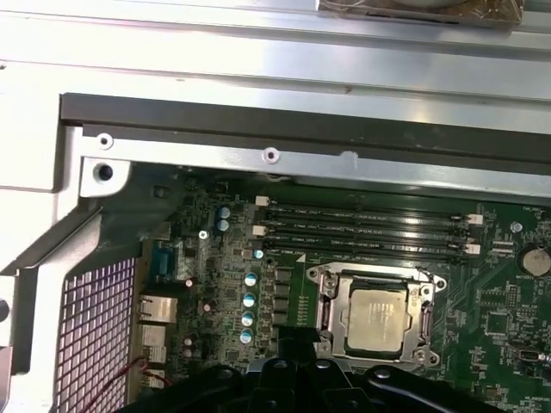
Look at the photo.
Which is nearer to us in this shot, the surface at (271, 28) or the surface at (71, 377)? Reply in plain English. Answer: The nearer to the camera, of the surface at (271, 28) and the surface at (71, 377), is the surface at (71, 377).
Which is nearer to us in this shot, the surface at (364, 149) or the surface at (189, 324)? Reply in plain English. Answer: The nearer to the camera, of the surface at (364, 149) and the surface at (189, 324), is the surface at (364, 149).
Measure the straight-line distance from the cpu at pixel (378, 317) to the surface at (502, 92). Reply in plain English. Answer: As the crow flies, the cpu at pixel (378, 317) to the surface at (502, 92) is 211 millimetres.
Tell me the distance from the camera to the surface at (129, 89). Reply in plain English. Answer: The distance from the camera to the surface at (129, 89) is 281 millimetres.
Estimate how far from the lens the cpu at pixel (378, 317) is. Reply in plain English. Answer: The z-distance from the camera to the cpu at pixel (378, 317) is 245 millimetres.
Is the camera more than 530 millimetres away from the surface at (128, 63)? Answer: no
